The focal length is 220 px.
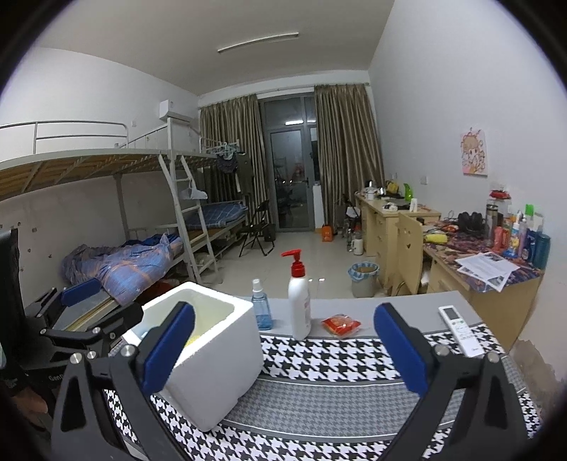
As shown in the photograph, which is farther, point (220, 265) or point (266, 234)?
point (266, 234)

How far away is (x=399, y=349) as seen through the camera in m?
0.078

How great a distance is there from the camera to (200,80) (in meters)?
2.898

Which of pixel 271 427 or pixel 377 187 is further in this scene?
pixel 377 187

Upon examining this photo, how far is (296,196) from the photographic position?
3.974 meters

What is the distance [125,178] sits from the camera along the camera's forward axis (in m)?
2.162

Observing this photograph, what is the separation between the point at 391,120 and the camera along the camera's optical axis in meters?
2.456

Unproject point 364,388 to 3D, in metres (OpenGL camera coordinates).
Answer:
(0.136, -0.248, -0.288)

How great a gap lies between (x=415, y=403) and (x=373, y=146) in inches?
149.88

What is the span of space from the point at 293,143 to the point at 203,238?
2.512 meters

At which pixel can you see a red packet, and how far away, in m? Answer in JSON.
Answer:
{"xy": [341, 324], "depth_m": 0.437}

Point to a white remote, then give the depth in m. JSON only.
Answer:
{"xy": [460, 328], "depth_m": 0.331}

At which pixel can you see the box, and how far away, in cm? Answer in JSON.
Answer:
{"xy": [209, 354], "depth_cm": 23.2}

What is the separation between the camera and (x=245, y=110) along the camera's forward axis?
344.9 centimetres

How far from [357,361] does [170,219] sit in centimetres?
338.2

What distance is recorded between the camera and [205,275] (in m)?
2.558

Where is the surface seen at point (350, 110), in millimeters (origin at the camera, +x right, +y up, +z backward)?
(1160, 2270, -3159)

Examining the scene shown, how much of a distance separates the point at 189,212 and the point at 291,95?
2792 millimetres

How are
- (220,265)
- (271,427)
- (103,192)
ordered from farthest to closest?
1. (220,265)
2. (103,192)
3. (271,427)

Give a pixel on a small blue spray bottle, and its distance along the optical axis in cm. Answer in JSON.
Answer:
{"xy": [261, 310], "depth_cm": 47.2}

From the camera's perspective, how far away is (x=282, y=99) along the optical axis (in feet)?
11.331
